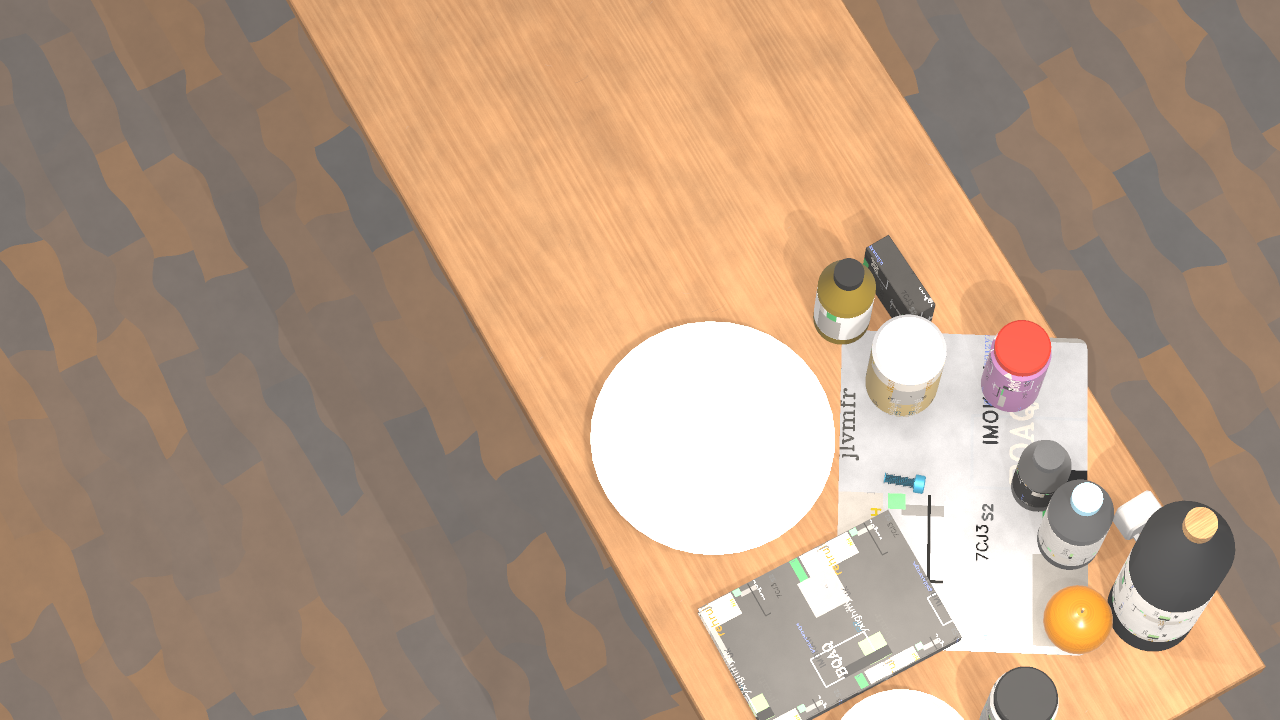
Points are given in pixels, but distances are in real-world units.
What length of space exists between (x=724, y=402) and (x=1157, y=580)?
1.697 feet

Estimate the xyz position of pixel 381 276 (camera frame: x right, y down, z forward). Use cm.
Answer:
(-32.8, -10.6, 413.6)

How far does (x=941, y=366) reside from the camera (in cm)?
321.6

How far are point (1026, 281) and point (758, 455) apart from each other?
938 mm

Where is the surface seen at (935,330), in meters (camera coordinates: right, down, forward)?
(0.293, -0.029, 3.225)

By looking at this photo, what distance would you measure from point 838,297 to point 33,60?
143.9 centimetres

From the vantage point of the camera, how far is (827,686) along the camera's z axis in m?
3.20

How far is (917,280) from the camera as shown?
3279 mm

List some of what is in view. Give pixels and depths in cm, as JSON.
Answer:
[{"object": "bottle", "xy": [1171, 575], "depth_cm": 300.4}, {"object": "can", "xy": [905, 365], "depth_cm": 321.3}]

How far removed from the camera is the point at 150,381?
4.09 metres

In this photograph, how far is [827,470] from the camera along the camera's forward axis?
3.28 metres

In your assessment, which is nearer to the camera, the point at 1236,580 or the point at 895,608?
the point at 895,608

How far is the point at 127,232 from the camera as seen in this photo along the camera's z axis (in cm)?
415.6

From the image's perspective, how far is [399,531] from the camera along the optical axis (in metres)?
4.03

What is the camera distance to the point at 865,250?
10.822ft

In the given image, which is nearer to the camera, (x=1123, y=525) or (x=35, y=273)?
(x=1123, y=525)

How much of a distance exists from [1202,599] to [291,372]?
1.44 meters
